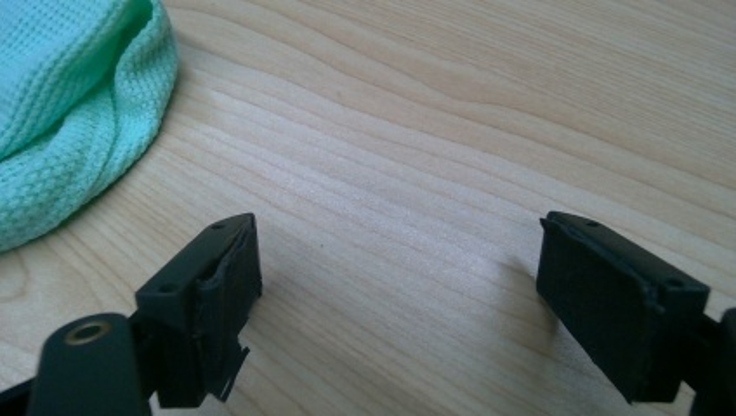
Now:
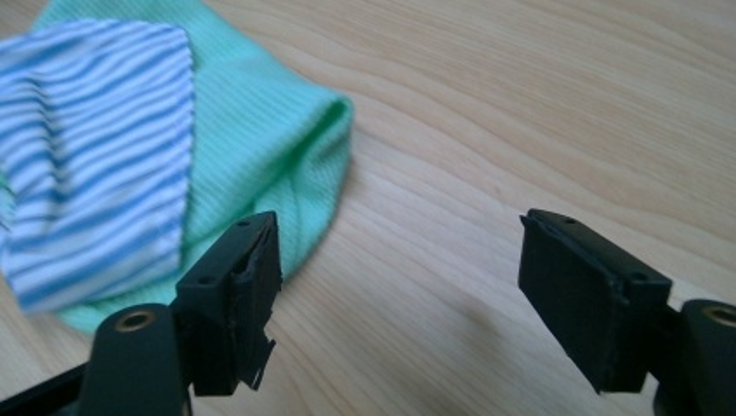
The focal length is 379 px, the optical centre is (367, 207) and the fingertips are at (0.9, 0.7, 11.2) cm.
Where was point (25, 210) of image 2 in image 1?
out of view
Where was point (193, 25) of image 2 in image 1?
out of view
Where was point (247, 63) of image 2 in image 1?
out of view
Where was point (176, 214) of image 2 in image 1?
out of view
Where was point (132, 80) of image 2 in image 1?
out of view
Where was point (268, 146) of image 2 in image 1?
[61, 49]
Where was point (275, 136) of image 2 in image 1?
[68, 37]
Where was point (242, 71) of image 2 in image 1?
out of view
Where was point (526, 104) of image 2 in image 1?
[377, 14]
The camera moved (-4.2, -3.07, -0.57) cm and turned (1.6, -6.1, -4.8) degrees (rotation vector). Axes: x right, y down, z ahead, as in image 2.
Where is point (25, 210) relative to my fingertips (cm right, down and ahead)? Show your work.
Same point in image 1: out of view, so can't triangulate
Depth by eye ≈ 11.9 cm
Right of the camera ≈ -10.9 cm
Down from the camera ≈ 0.1 cm
From the fingertips = (right, down, depth) - fingertips = (-10.9, 0.1, 11.9) - (0.9, 0.7, 11.2) = (-11.8, -0.6, 0.7) cm
Would the fingertips close on that exact spot? no
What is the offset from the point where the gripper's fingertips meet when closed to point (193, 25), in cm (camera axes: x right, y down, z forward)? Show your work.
Same point in image 1: out of view, so can't triangulate
Depth by eye ≈ 16.9 cm
Right of the camera = (x - centre x) × depth / focal length = (193 - 367) × 16.9 / 379 = -7.8 cm
Down from the camera = (y - centre y) × depth / focal length = (25 - 207) × 16.9 / 379 = -8.1 cm
From the fingertips = (right, down, depth) - fingertips = (-7.8, -8.1, 16.9) - (0.9, 0.7, 11.2) = (-8.7, -8.8, 5.7) cm
Would the fingertips close on that exact spot? no
